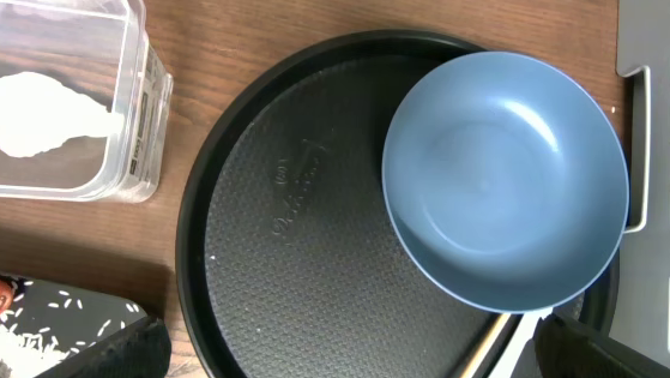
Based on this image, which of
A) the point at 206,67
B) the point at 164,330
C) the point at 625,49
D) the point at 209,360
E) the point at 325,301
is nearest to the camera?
the point at 164,330

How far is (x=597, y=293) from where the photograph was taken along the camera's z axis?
0.321 metres

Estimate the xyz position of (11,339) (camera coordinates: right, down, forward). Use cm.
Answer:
(-23.0, 10.7, 28.4)

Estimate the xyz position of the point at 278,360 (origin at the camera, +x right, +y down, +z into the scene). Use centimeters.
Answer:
(-4.3, 13.2, 29.9)

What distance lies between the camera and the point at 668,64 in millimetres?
317

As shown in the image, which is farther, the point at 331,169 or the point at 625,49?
the point at 625,49

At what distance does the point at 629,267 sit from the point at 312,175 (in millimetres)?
280

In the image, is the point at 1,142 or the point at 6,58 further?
the point at 6,58

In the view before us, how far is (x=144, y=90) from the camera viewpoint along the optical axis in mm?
257

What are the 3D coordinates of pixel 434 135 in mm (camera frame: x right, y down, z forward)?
(86, -46, 333)

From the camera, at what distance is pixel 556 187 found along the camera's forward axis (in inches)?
13.14

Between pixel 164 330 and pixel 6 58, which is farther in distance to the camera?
pixel 6 58

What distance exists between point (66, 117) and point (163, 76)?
0.245 feet

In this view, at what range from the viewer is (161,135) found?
306 millimetres

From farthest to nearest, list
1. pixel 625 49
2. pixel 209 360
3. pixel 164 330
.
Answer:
pixel 625 49, pixel 209 360, pixel 164 330

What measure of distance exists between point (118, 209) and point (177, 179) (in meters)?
0.050

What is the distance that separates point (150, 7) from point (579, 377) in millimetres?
383

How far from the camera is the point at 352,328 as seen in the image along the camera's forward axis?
30.8cm

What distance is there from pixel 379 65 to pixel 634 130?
0.804ft

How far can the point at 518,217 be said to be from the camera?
1.088ft

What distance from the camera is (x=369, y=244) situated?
0.320 metres

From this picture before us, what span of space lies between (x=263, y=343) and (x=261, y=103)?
0.189 m

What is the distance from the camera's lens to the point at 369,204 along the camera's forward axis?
0.325m
